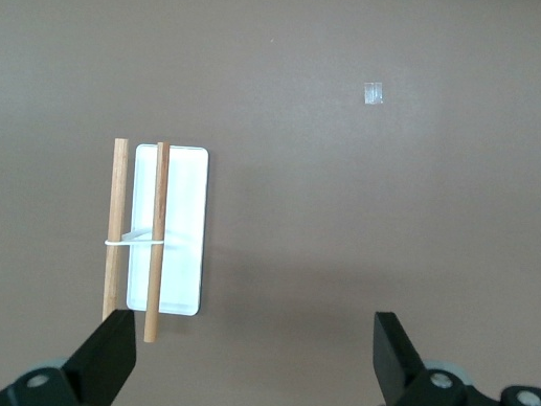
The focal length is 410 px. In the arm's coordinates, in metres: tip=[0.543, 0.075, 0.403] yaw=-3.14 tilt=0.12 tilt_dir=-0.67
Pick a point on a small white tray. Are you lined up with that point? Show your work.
Small white tray: pixel (188, 161)
Spot straight below the gripper: (301, 206)
Error right in the image ≈ -0.158 m
Error up in the image ≈ 0.065 m
Image right, in the arm's axes = (cos(yaw), sin(yaw)) = (cos(-3.14), sin(-3.14)) = (-1.000, -0.002)
Image up, in the arm's axes = (-sin(yaw), cos(yaw)) = (0.002, -1.000)
Move = error right × image right + error up × image up = -0.158 × (-1.000, -0.002) + 0.065 × (0.002, -1.000) = (0.158, -0.065) m
Goal = tip + move = (0.543, 0.075) + (0.158, -0.065) = (0.701, 0.010) m
Length of the move = √(0.158² + (-0.065)²) = 0.171 m
Lined up (within 0.02 m)? 0.171 ≥ 0.02, so no
